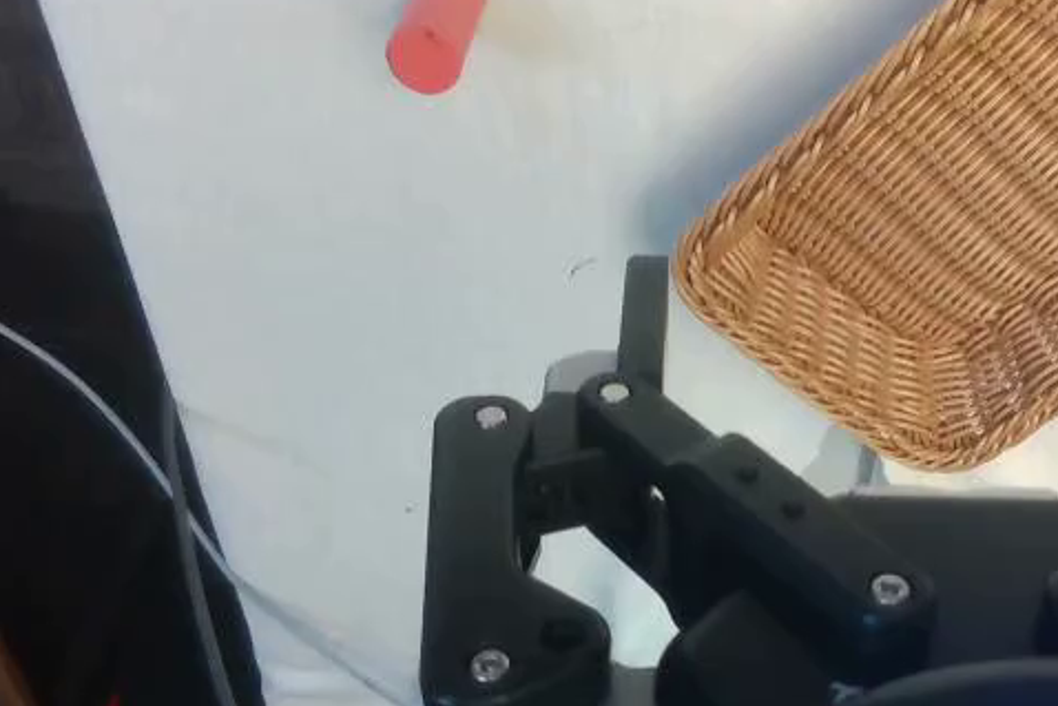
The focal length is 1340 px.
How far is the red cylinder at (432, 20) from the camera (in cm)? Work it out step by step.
Physical span ≈ 2.7 cm
Endpoints: (405, 9), (472, 38)
Apparent span = √((472 − 405)² + (38 − 9)²) = 73 px
Depth = focal length × physical span ÷ apparent span = 1340 × 2.7 ÷ 73 = 49.6 cm
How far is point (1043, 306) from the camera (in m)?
0.654
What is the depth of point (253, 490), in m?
0.793
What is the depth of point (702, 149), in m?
0.614
